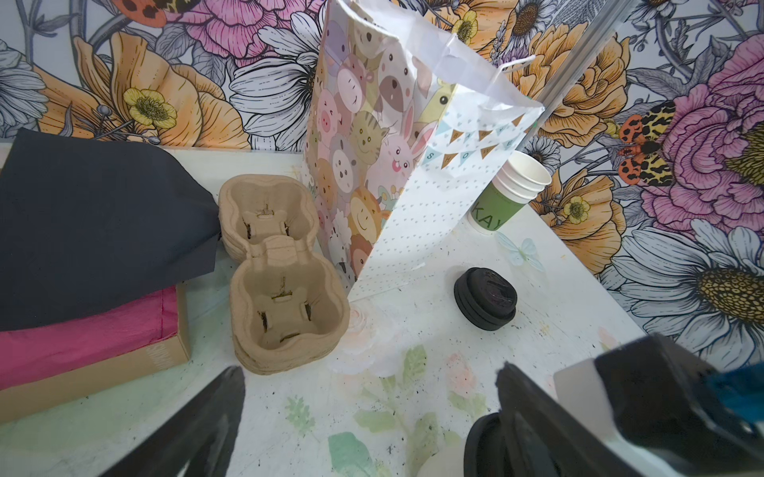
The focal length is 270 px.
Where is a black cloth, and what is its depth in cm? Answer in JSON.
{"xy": [110, 225], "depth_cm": 26.5}
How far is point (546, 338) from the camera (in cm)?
42.9
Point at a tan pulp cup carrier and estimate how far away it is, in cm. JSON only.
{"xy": [290, 309], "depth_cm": 29.3}
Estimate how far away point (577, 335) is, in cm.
45.5
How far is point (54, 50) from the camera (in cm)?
32.2
